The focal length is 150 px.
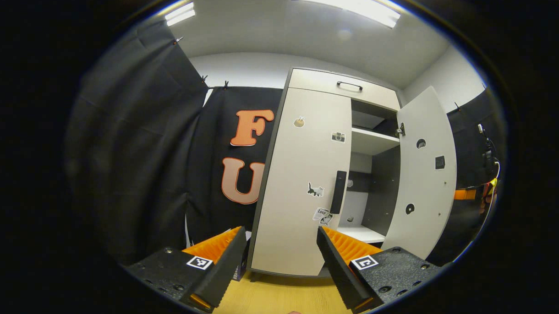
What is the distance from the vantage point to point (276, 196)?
0.440 m

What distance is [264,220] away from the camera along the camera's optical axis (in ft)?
1.395

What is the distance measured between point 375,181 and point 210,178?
1072 mm

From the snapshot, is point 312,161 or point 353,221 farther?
point 353,221

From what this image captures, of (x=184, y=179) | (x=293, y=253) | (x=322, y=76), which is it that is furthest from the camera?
(x=184, y=179)

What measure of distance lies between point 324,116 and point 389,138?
0.939 feet

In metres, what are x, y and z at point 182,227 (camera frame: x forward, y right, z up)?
(0.751, -0.688, -0.565)

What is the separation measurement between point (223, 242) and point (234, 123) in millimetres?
1040

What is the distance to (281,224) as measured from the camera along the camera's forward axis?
1.373 ft

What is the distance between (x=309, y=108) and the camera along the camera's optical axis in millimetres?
504

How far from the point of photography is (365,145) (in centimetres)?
59.7

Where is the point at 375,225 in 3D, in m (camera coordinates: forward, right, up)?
(0.515, 0.458, -0.376)

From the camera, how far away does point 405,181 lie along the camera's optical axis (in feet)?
1.257

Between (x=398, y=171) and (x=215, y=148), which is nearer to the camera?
(x=398, y=171)

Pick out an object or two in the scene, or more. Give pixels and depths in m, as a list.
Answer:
- upright handle [338, 192]: 0.391 m

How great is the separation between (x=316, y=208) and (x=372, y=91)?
616 millimetres

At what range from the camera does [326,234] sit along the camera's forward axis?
11.9 centimetres

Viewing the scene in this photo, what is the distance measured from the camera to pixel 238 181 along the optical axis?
97.6 cm
